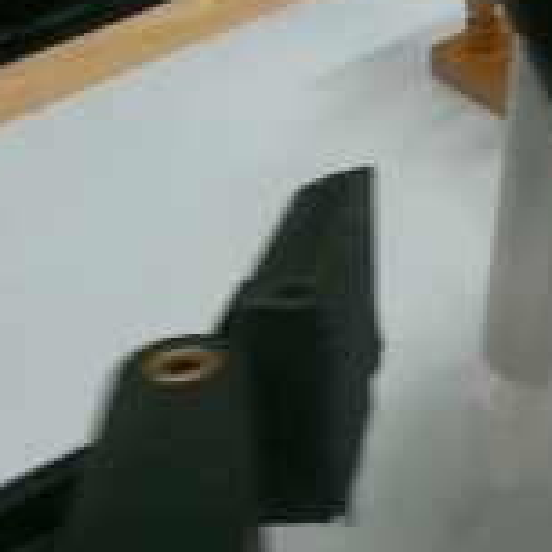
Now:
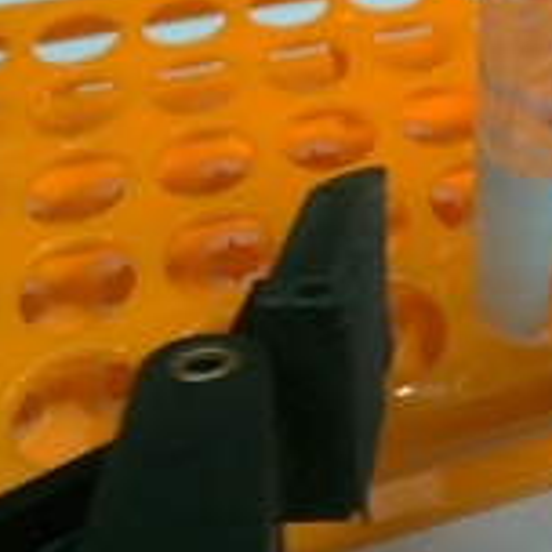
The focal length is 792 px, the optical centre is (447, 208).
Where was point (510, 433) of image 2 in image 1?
out of view
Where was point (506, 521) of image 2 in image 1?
out of view
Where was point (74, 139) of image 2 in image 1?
out of view
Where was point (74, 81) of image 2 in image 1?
out of view
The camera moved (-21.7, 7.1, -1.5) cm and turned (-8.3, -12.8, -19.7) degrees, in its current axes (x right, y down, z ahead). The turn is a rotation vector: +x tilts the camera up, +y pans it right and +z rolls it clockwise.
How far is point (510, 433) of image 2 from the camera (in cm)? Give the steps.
Match in image 1: out of view, so can't triangulate
Depth ≈ 11.9 cm
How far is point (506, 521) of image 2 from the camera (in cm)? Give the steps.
Match in image 1: out of view, so can't triangulate
Depth ≈ 14.8 cm
